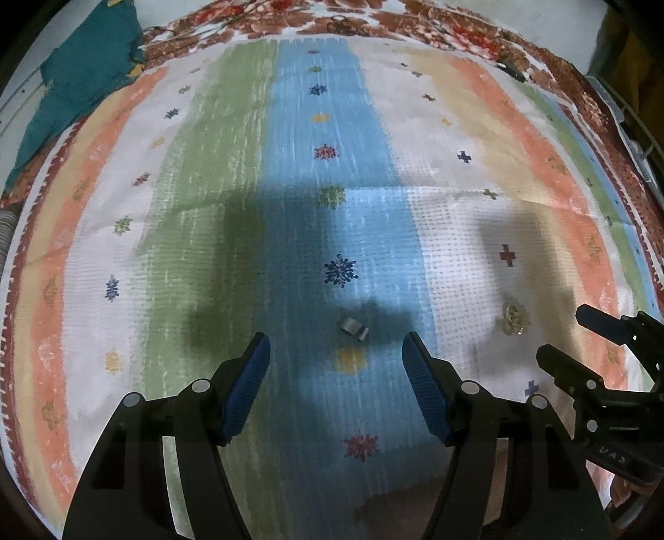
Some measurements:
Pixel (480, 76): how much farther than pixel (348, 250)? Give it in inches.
5.7 inches
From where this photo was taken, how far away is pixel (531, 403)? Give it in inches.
2.5 inches
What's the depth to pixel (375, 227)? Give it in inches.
7.2 inches
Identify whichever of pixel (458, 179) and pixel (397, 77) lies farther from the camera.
pixel (397, 77)
